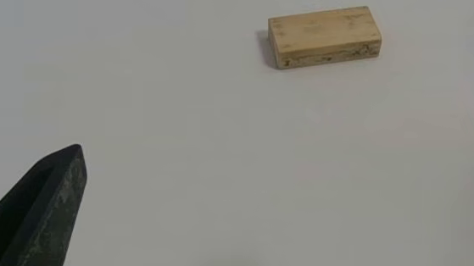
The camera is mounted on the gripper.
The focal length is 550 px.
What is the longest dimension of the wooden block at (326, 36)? 6.2 centimetres
